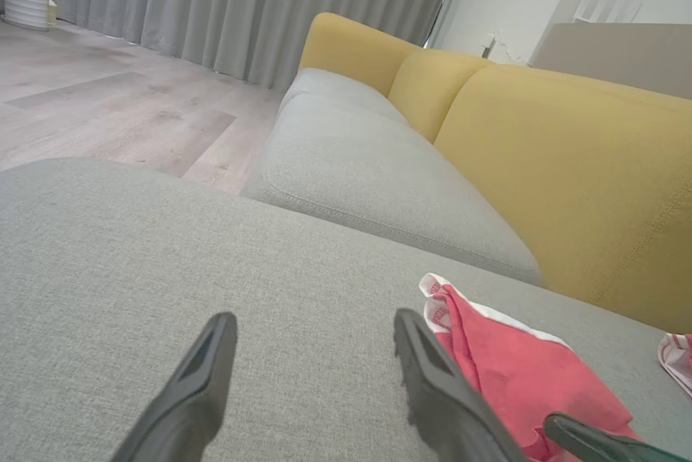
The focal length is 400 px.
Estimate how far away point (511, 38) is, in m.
1.86
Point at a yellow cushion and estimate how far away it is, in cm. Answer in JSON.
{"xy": [659, 196], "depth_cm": 60.0}
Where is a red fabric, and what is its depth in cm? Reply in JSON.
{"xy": [528, 374], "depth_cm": 22.7}
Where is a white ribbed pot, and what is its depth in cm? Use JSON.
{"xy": [23, 14], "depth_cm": 254.5}
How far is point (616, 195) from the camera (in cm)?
66.7
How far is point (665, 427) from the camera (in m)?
0.32
